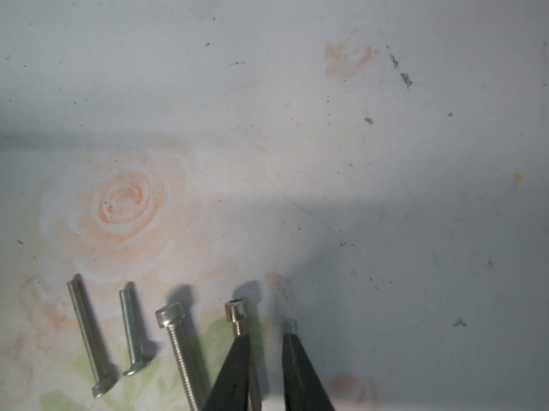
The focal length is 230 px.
Measure the straight-line distance from the spot at pixel x=441, y=362 to the cap-head screw @ x=236, y=317. Roughly is fine. Straight line: 10 cm.
Measure the straight-line distance from the spot at pixel x=488, y=227 to the spot at pixel x=92, y=293. Roughly is fine. Straight line: 21 cm.
Measure the straight-line distance from the spot at pixel x=167, y=304 to the spot at pixel x=130, y=52. Roughly is fine. Straight line: 15 cm.
